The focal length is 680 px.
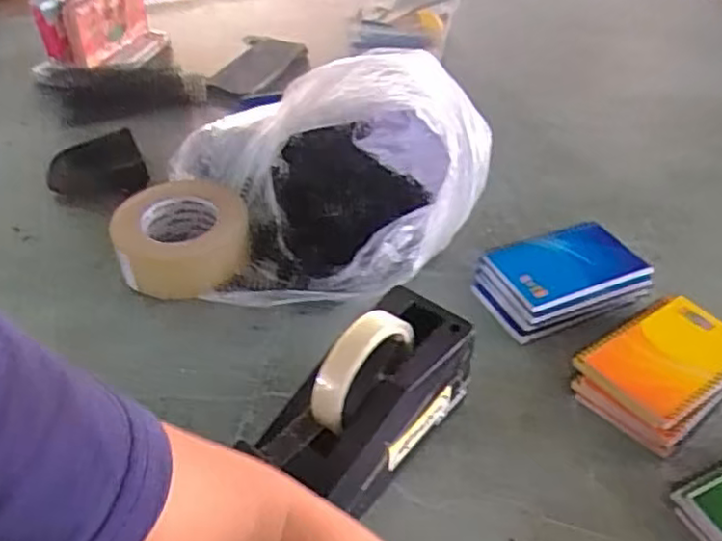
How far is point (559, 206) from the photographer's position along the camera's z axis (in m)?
0.762

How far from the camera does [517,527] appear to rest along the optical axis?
0.485 meters

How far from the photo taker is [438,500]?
0.502 m

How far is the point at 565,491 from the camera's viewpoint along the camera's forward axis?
50.6 cm

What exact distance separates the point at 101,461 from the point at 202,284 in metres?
0.456

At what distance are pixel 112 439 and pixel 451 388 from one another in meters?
0.314

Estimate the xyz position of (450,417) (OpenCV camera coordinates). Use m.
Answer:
(0.073, 0.119, 0.553)

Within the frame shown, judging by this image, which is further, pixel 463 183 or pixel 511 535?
pixel 463 183

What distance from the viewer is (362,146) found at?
80.7 cm

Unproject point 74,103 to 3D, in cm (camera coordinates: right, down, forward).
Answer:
(-43.7, -25.5, 103.5)

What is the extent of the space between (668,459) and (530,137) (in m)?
0.567

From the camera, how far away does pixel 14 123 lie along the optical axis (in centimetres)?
99.9

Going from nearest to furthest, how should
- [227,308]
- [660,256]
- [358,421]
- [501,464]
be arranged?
[358,421] < [501,464] < [227,308] < [660,256]

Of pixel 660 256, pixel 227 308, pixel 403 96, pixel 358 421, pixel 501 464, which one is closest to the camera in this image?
pixel 358 421

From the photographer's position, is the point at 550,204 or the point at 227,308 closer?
the point at 227,308

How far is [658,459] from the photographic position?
1.718 feet

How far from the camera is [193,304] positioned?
67.4 centimetres

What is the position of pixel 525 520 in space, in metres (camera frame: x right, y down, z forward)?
(0.118, 0.179, 0.490)

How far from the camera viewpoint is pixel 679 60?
3.526ft

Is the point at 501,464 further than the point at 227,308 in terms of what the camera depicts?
No

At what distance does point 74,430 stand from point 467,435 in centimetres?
37.1

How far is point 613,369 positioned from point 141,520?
0.428 metres

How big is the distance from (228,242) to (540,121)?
1.703 ft
